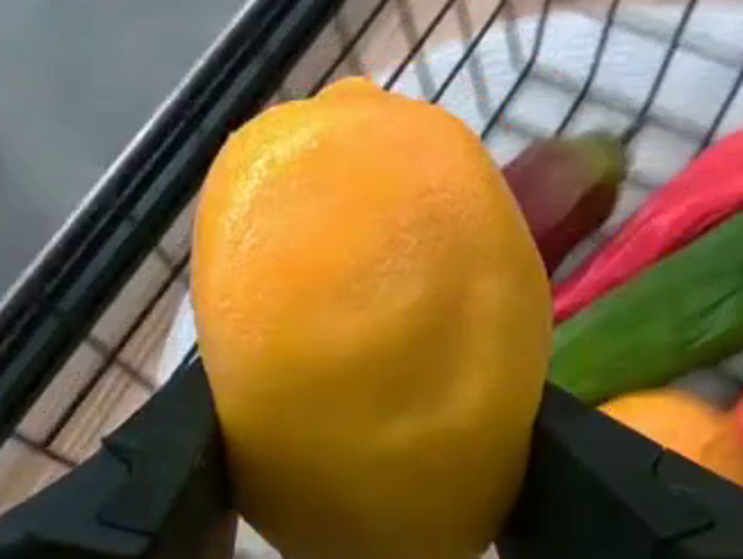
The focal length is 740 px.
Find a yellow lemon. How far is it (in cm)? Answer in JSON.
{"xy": [368, 334], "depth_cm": 7.6}
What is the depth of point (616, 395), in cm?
22.6
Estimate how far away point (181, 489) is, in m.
0.07
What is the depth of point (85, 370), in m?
0.29
